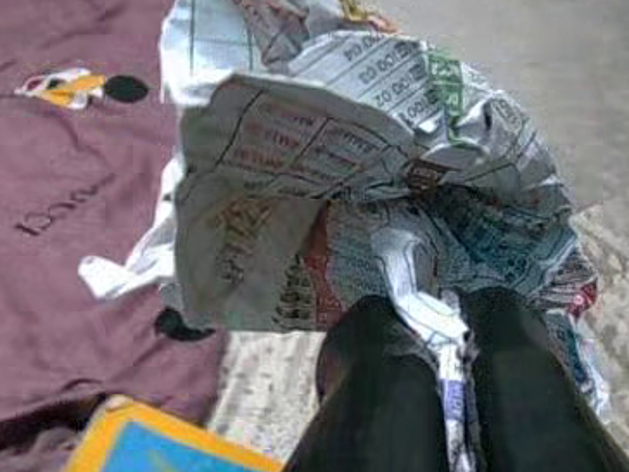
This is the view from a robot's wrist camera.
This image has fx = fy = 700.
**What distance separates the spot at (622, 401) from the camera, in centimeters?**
51.2 cm.

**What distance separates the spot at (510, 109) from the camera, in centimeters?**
9.6 cm.

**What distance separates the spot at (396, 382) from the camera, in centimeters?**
6.6 cm.

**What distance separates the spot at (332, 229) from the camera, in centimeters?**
11.0 cm.

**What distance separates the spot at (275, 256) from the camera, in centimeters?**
11.3 cm.

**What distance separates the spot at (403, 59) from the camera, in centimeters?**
8.8 cm.

